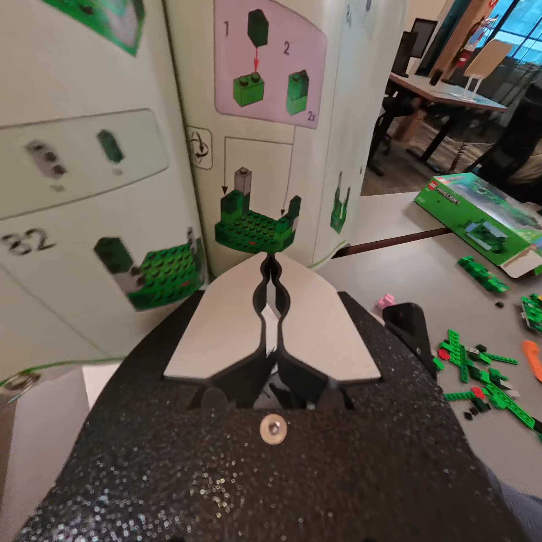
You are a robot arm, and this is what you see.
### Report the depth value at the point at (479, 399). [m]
0.318 metres

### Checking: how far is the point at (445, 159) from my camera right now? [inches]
128.2 inches

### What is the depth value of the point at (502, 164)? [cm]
171.7 centimetres

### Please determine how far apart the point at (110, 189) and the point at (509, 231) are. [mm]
735 millimetres

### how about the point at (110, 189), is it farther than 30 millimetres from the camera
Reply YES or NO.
YES

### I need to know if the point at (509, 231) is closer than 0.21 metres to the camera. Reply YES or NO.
NO

